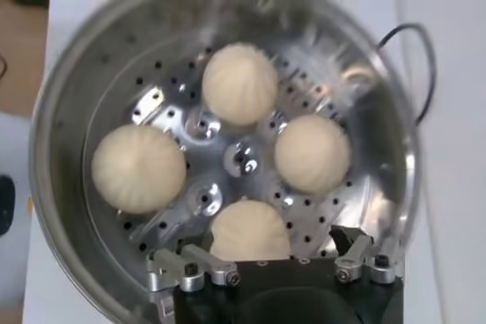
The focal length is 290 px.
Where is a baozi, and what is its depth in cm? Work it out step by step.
Location: (248, 231)
Edges: (211, 230), (286, 230)
Apparent span = 286 − 211 = 75 px
Actual span ≈ 6.7 cm
Depth = focal length × actual span ÷ apparent span = 290 × 6.7 ÷ 75 = 25.9 cm
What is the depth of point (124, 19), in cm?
22.3
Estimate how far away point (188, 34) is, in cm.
28.0
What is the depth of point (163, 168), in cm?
23.2
